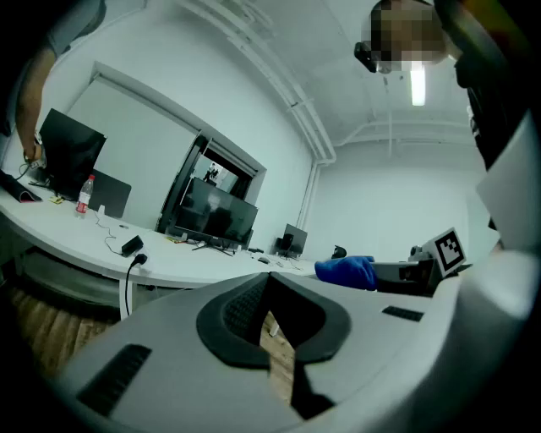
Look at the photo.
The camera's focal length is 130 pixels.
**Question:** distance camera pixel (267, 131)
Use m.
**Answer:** That's 1.50 m.

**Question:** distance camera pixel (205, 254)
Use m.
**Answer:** That's 0.78 m.

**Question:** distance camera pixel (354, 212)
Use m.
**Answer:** That's 2.00 m.

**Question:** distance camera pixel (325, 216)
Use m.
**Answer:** That's 2.30 m.

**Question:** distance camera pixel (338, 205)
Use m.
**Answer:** That's 2.21 m.

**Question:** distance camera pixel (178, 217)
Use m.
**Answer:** That's 0.72 m.

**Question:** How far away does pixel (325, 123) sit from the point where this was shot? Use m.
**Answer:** Pixel (325, 123) sits about 2.25 m away.

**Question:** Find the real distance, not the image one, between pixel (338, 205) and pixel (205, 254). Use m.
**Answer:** Best guess: 2.27 m.

